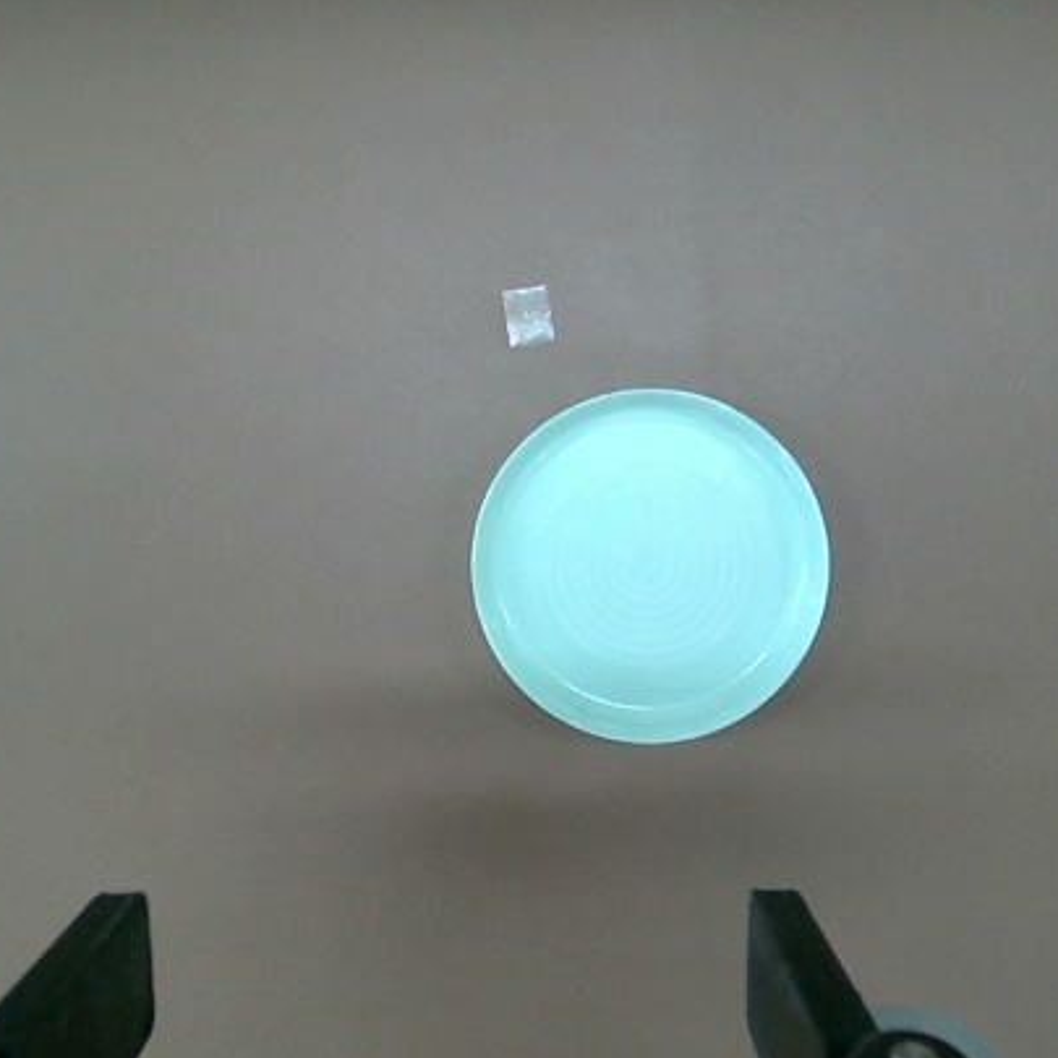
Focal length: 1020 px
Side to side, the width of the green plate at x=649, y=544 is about 7 in.
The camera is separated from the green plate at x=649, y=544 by 21 in.
